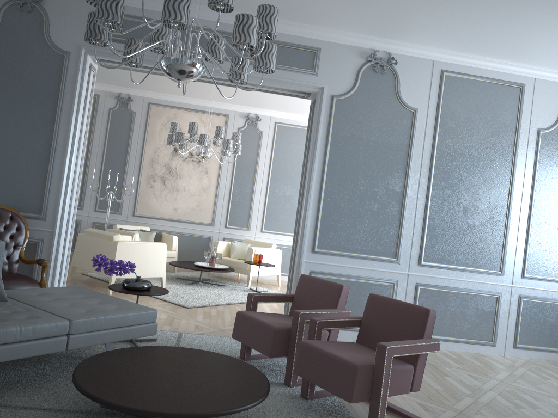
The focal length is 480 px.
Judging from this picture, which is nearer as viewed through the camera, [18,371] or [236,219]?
[18,371]

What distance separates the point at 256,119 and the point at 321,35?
12.0 feet

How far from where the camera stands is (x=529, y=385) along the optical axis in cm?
366

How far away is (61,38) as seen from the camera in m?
4.09

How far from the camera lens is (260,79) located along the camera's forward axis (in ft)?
14.1

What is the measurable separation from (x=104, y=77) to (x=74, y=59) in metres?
3.23

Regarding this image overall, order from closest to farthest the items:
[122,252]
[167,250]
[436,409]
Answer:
[436,409]
[122,252]
[167,250]

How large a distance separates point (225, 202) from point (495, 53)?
4.69 m

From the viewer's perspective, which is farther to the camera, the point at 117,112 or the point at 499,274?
the point at 117,112

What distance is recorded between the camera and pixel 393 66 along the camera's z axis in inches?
175

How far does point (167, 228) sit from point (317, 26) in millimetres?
4509

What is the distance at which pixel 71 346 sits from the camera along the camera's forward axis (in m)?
2.44

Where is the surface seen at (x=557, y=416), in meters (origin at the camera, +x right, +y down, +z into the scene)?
(1.75, 1.36, 3.04)

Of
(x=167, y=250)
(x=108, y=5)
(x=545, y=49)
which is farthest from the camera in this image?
(x=167, y=250)

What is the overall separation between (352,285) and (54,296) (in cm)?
249

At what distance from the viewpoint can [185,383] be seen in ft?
6.96

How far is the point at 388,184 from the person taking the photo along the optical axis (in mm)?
4425

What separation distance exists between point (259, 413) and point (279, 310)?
113 inches

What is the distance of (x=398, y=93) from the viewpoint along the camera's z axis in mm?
4442

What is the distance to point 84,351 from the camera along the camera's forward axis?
3081mm

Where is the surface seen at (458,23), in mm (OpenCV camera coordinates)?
(1433, -1422, 3868)

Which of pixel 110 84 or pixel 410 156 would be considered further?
pixel 110 84

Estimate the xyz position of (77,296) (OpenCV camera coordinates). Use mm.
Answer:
(-1264, 602, 3033)
